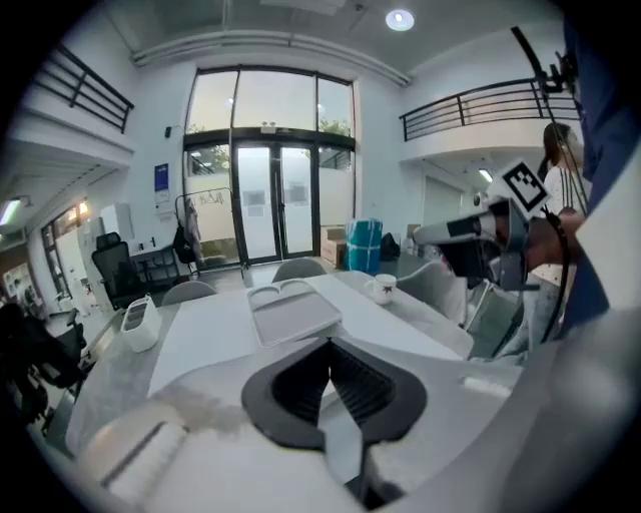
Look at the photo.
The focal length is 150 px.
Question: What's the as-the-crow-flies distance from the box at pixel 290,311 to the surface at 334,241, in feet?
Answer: 7.6 ft

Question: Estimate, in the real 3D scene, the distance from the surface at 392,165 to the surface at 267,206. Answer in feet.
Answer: 9.5 ft

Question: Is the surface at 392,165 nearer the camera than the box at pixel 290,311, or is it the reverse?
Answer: the box at pixel 290,311

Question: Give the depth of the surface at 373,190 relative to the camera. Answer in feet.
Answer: 10.0 ft

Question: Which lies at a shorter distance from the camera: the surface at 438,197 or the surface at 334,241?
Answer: the surface at 334,241

